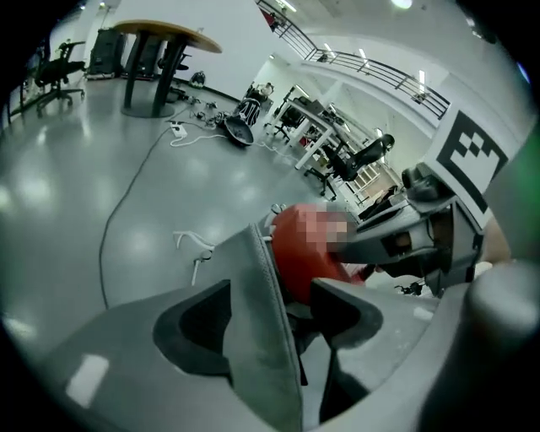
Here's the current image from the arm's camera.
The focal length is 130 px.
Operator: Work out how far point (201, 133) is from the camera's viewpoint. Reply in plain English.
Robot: 36.6in.
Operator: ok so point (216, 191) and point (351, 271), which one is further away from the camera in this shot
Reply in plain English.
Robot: The farther one is point (216, 191).
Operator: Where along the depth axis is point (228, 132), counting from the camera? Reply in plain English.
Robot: I'd estimate 43.2in.
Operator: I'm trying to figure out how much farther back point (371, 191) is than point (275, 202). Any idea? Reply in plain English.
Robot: Depth difference is 177.5in.
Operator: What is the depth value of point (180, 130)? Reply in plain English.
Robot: Estimated at 29.8in.
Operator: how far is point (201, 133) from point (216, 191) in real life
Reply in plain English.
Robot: Somewhere around 28.2in.
